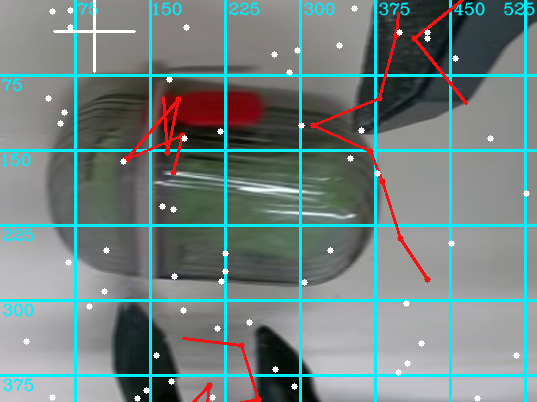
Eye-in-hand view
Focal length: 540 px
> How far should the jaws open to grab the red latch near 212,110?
1.1 cm
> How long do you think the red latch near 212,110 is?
3.0 cm
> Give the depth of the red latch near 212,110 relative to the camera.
16.1 cm
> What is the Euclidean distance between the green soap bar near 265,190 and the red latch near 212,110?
2.8 cm
